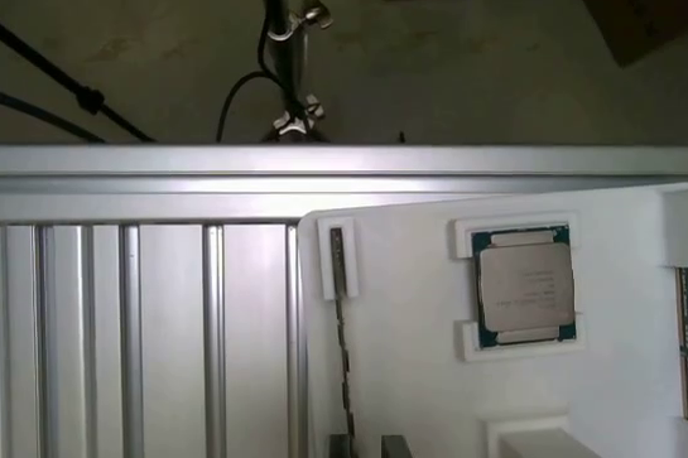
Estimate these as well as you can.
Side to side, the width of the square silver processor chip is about 4.2 cm.
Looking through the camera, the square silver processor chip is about 22.2 cm away.
